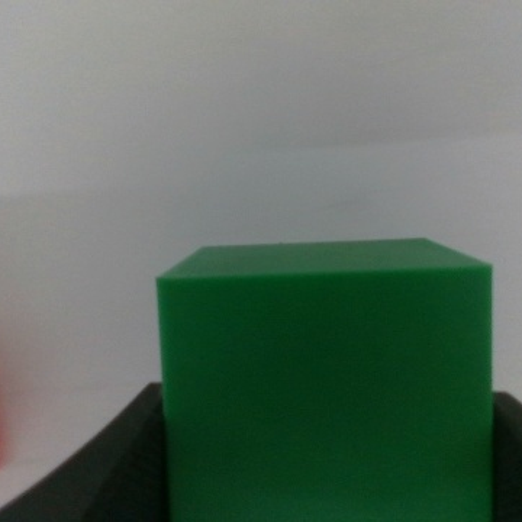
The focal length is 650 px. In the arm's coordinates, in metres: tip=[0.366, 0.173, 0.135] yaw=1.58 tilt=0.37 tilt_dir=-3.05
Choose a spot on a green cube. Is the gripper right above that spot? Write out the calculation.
Green cube: at (324, 379)
Spot straight below the gripper: (325, 434)
Gap right in the picture ≈ 0.000 m
Gap up in the picture ≈ 0.011 m
Picture right, in the arm's axes = (cos(yaw), sin(yaw)) = (cos(1.58), sin(1.58)) = (-0.009, 1.000)
Picture up, in the arm's axes = (-sin(yaw), cos(yaw)) = (-1.000, -0.009)
Move = gap right · picture right + gap up · picture up = 0.000 · (-0.009, 1.000) + 0.011 · (-1.000, -0.009) = (-0.011, 0.000) m
New position = tip + move = (0.366, 0.173) + (-0.011, 0.000) = (0.355, 0.173) m
Length of the move = √((-0.011)² + 0.000²) = 0.011 m
Lined up (within 0.02 m)? 0.011 < 0.02, so yes
